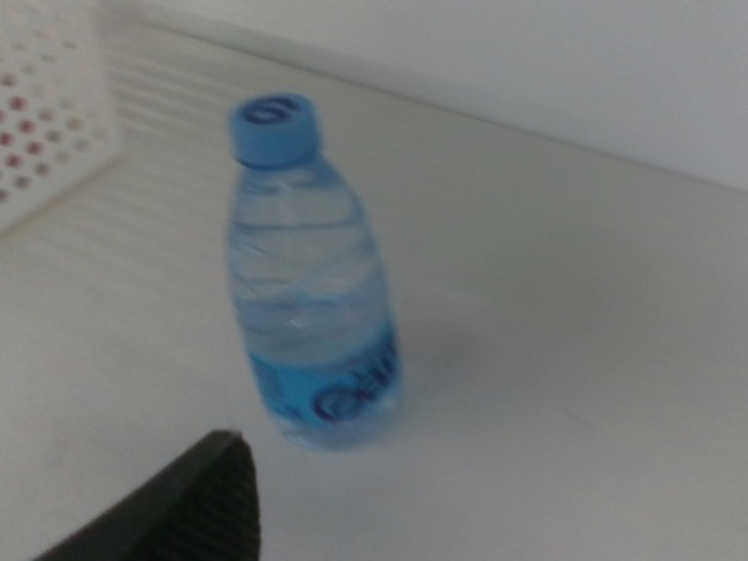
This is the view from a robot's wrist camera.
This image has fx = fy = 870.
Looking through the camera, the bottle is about 0.34 m away.
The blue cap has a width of 0.03 m.
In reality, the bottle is 0.06 m wide.
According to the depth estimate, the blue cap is 0.31 m from the camera.
